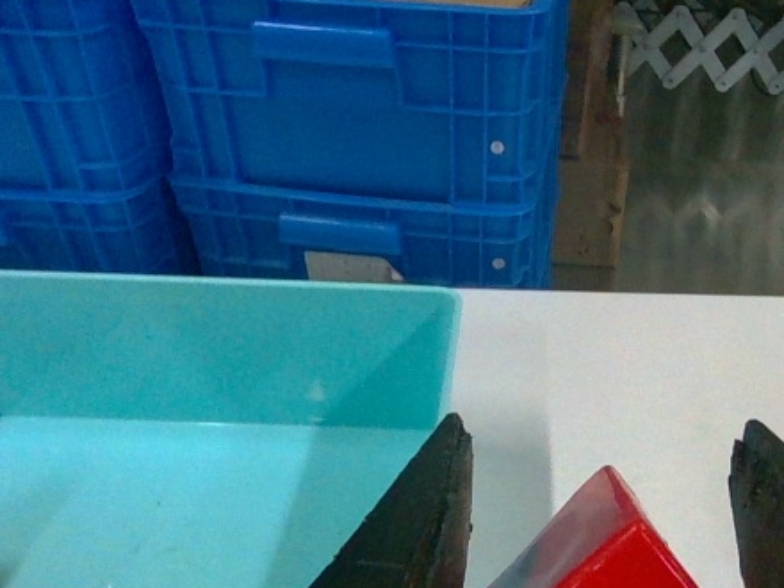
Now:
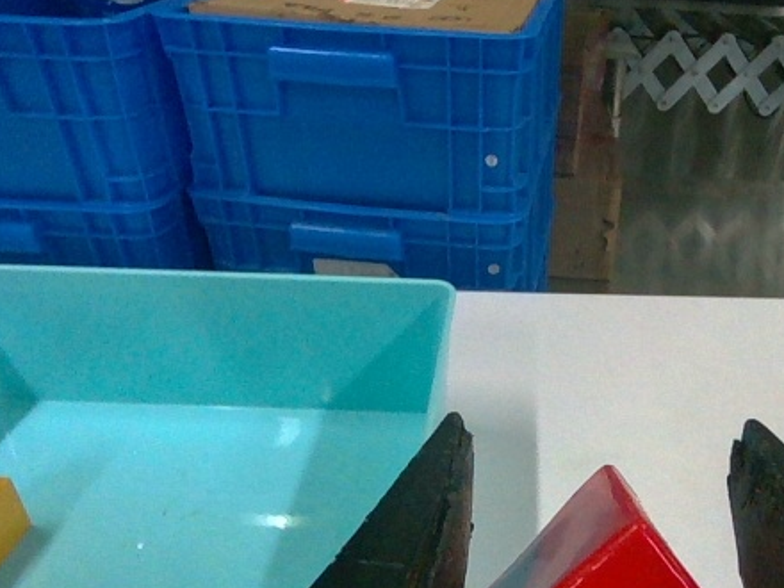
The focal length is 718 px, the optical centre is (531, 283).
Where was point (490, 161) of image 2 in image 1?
[496, 148]
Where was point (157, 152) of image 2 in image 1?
[134, 136]
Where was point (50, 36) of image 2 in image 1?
[9, 8]
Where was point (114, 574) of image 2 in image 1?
out of view
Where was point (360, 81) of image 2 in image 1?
[354, 60]
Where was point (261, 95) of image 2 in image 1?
[245, 74]
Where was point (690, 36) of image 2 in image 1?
[698, 11]
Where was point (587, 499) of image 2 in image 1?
on the gripper
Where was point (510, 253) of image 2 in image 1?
[516, 247]
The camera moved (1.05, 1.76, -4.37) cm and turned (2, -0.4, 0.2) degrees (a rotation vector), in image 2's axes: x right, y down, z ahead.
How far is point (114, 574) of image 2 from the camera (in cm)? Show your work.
Same point in image 1: out of view, so can't triangulate
Estimated depth ≈ 36.4 cm
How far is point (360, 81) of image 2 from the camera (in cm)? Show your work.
Same point in image 1: (354, 60)
Lens distortion: small
Corrected for the turn = (354, 60) rotated by (-2, 0.4, -0.2) degrees = (360, 88)
Parallax in y = 88 - 81 = 7 px, too small to triangulate
Estimated depth ≈ 57.3 cm
